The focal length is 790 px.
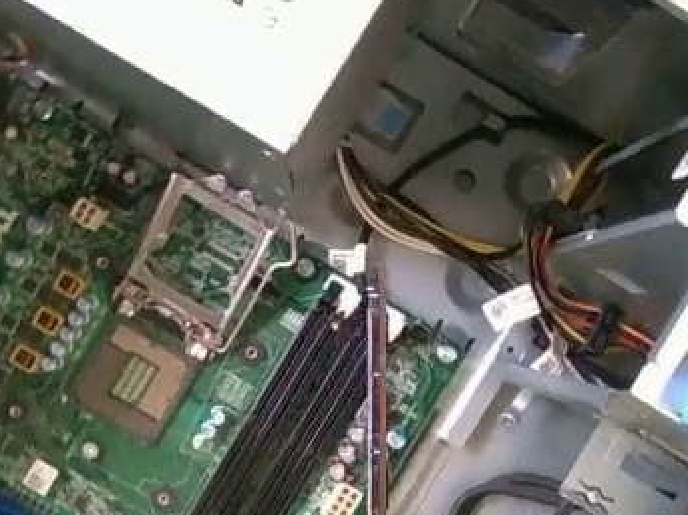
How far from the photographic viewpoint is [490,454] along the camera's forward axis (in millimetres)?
355

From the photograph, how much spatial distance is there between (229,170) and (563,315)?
14.6cm

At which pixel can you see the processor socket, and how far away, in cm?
[136, 382], 33.5 cm

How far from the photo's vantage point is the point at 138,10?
0.666ft

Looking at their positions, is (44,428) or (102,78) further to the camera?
(44,428)

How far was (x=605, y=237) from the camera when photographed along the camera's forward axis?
0.836 feet

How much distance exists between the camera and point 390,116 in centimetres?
36.0

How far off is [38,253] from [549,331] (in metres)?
0.218

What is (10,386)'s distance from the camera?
1.096 ft

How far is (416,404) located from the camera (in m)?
0.340

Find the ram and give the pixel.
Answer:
[372,428]

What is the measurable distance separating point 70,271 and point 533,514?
0.772ft

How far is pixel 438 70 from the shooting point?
363mm

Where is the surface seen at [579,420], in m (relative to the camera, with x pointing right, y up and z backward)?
(0.108, -0.075, -0.357)

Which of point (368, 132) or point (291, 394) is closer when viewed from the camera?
point (291, 394)

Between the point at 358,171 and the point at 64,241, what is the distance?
130 millimetres

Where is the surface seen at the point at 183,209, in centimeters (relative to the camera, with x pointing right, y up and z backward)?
(-6.9, 2.0, -34.2)

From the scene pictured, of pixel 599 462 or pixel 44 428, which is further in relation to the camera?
pixel 44 428

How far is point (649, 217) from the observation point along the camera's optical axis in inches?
8.86
